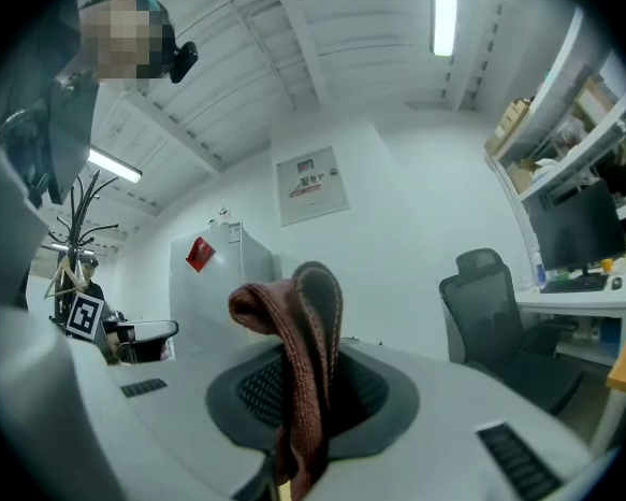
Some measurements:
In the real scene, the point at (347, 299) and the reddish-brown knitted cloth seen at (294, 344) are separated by 86.4 cm, point to point.
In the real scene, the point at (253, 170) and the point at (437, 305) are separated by 199.8 cm, point to point.
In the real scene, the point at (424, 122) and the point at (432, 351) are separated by 204.5 cm, point to point.
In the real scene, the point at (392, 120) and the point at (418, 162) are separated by 61.6 cm, point to point.
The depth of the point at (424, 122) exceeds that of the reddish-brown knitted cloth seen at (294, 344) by 114.3 cm.
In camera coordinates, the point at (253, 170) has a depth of 162.2 cm.
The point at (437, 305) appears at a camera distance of 73.6 cm.
